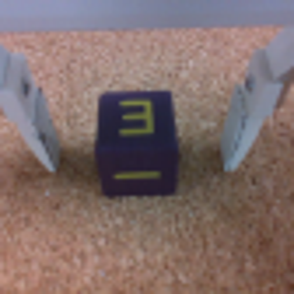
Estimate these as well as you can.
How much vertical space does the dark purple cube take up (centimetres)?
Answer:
approx. 3.5 cm
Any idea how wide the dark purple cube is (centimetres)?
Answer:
approx. 3.3 cm
